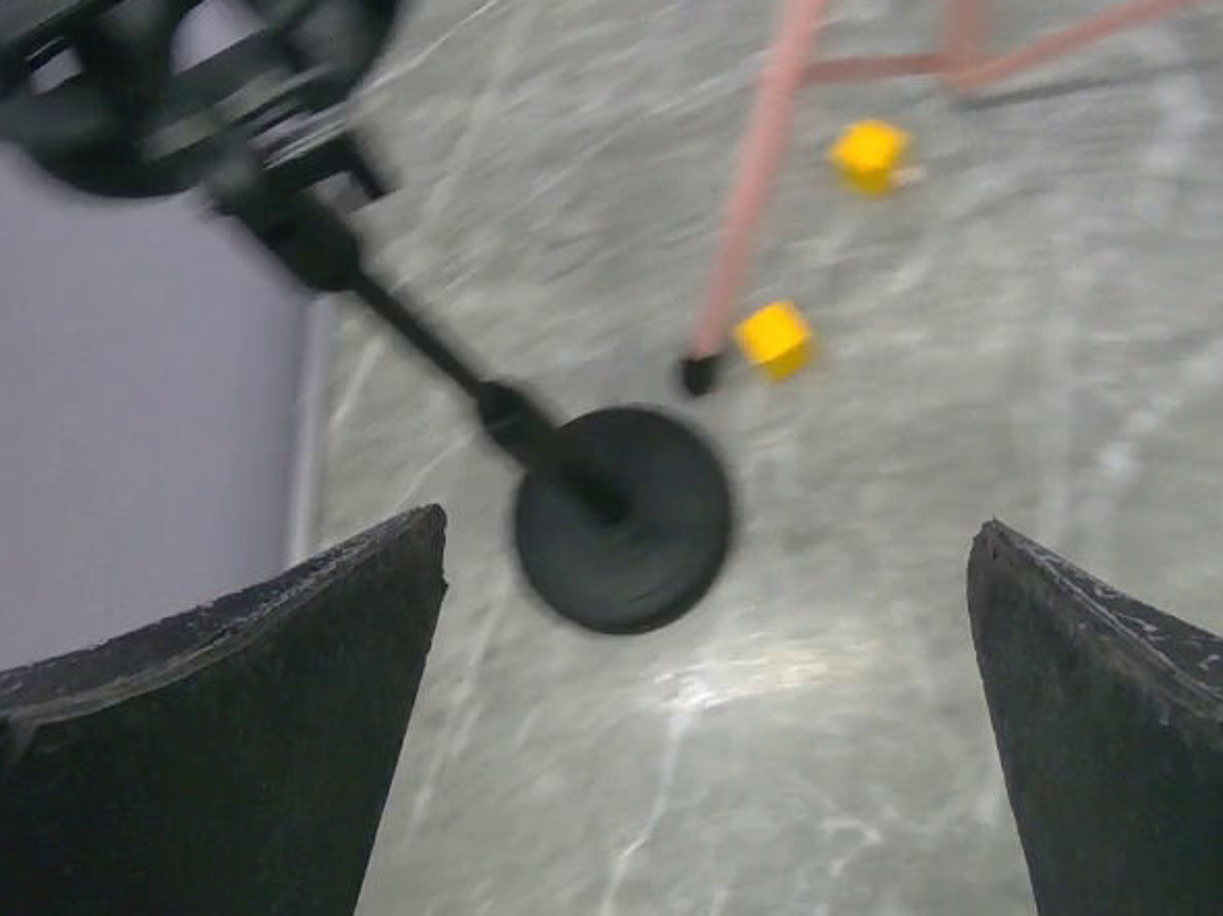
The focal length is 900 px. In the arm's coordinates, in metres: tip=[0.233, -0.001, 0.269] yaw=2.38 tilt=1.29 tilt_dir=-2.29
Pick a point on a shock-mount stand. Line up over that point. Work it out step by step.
Shock-mount stand: pixel (620, 519)
Spot straight below the gripper: (824, 696)
Gap right in the picture ~ -0.089 m
Gap up in the picture ~ 0.076 m
Picture right, in the arm's axes = (cos(yaw), sin(yaw)) = (cos(2.38), sin(2.38)) = (-0.724, 0.690)
Picture up, in the arm's axes = (-sin(yaw), cos(yaw)) = (-0.690, -0.724)
Move = gap right * picture right + gap up * picture up = -0.089 * (-0.724, 0.690) + 0.076 * (-0.690, -0.724) = (0.012, -0.116) m
New position = tip + move = (0.233, -0.001) + (0.012, -0.116) = (0.245, -0.117) m
Distance to move = sqrt(0.012**2 + (-0.116)**2) = 0.117 m
Lined up already (within 0.02 m)? 0.117 >= 0.02, so no
